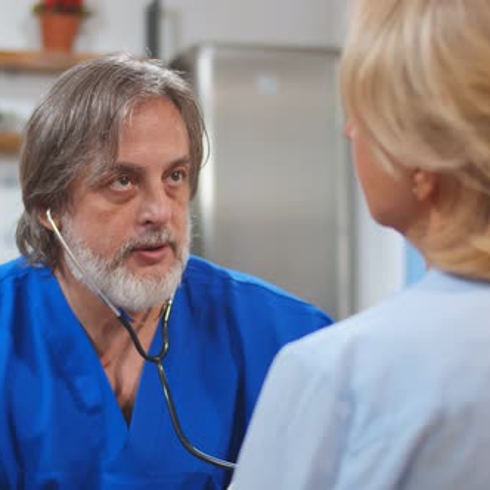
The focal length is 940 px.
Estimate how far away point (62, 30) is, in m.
3.70
